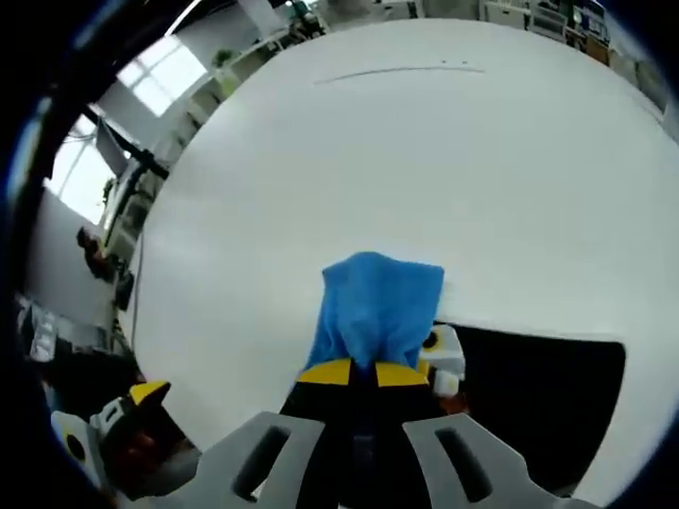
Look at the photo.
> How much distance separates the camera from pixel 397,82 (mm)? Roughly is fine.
244
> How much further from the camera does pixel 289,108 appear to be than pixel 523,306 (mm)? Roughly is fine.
191
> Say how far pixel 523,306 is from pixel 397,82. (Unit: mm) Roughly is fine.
318
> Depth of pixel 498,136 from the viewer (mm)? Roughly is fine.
164
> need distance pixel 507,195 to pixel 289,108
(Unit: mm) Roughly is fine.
348
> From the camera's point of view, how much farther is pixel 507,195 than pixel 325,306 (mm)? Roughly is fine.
22
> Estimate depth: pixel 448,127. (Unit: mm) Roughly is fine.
185
